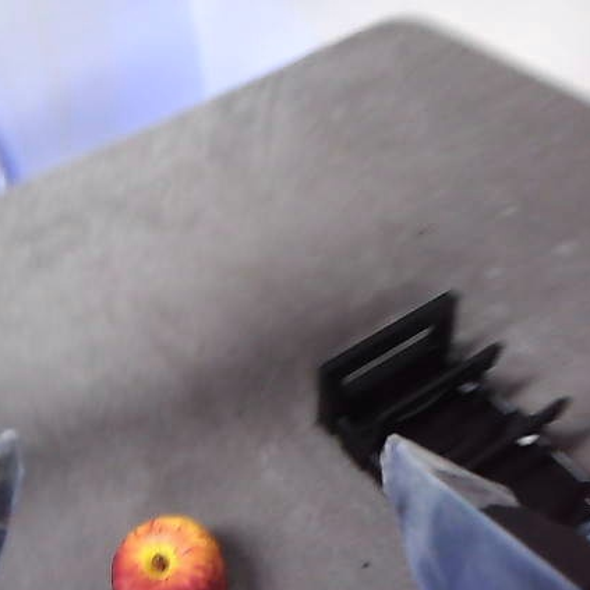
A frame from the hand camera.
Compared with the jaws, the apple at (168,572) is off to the left.
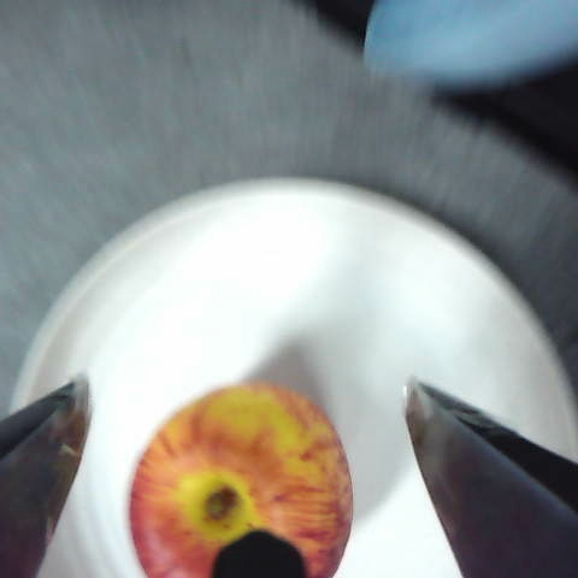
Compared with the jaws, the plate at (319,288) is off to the right.
